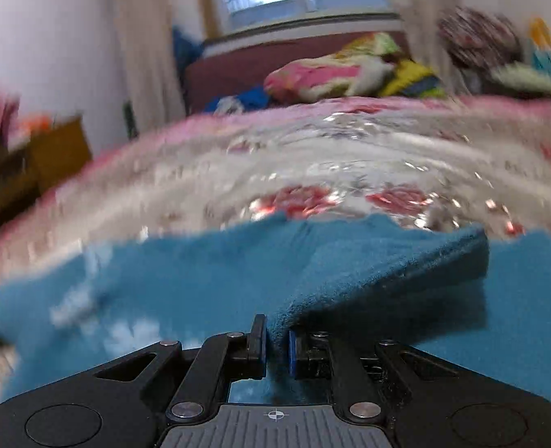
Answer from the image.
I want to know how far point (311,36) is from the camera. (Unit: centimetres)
roughly 174.9 cm
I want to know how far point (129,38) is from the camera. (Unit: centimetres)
roughly 183.8 cm
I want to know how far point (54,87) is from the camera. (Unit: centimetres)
roughly 149.1 cm
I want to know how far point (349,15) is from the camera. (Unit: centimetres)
roughly 169.9 cm
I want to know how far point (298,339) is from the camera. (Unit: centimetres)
roughly 10.0 cm
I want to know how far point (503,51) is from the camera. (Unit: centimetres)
roughly 114.7 cm
